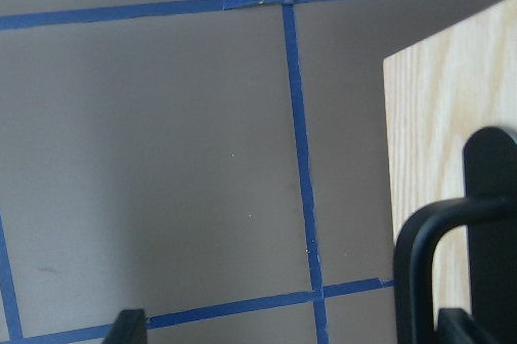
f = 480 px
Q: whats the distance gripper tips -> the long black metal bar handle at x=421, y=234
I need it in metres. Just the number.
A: 0.051
